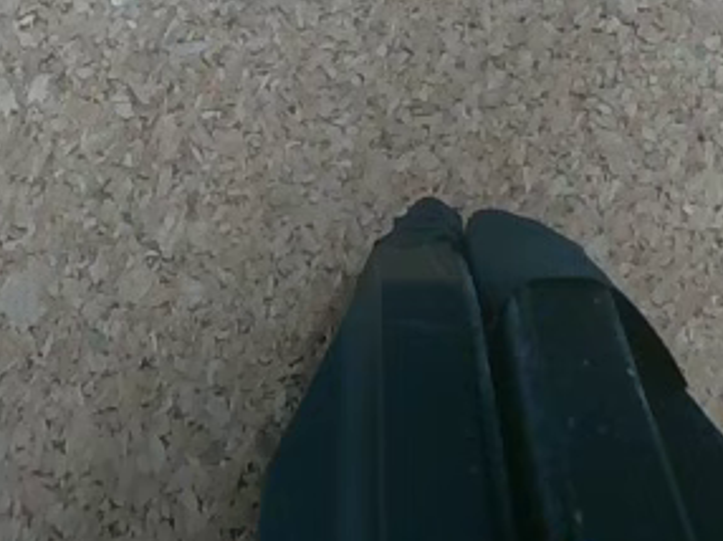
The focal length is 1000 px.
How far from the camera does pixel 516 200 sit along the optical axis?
4.29 inches

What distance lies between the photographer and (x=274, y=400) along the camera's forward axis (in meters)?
0.100

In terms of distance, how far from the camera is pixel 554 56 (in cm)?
11.5

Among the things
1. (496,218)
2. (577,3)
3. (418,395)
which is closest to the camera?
(418,395)

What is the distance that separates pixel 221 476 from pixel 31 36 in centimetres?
5.4

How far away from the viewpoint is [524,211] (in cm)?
10.8

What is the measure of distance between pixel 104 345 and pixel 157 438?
1.1 centimetres

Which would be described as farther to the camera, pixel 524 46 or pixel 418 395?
pixel 524 46

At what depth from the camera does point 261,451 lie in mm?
99

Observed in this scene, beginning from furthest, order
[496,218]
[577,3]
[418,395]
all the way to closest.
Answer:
[577,3] → [496,218] → [418,395]

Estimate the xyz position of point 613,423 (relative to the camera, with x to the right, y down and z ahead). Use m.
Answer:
(0.016, 0.010, 0.065)

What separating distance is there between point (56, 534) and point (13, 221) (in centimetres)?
3.2

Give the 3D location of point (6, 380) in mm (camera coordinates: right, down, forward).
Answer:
(-35, 11, 100)

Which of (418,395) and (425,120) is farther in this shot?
(425,120)

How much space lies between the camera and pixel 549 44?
0.379ft

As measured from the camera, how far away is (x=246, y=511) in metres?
0.097

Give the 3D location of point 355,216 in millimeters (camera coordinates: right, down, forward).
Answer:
(-1, -6, 107)

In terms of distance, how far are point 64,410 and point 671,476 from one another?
60mm

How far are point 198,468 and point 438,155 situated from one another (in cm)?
4.2

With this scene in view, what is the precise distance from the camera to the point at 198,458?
98mm

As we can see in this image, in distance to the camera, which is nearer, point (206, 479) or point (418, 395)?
point (418, 395)

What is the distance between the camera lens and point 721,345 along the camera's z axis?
0.105 metres

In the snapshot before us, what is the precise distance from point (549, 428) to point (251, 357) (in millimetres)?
44
